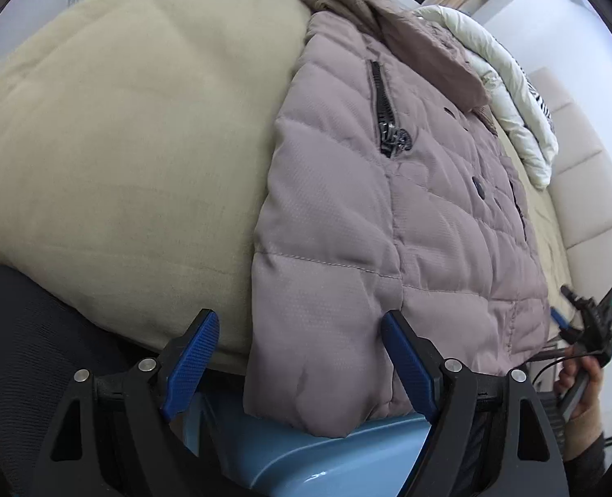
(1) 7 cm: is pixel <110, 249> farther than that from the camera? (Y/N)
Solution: Y
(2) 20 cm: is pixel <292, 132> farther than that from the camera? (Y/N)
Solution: N
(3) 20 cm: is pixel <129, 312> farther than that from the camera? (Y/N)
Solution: N
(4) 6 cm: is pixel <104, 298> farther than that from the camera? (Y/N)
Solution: Y
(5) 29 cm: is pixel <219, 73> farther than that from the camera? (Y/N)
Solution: N
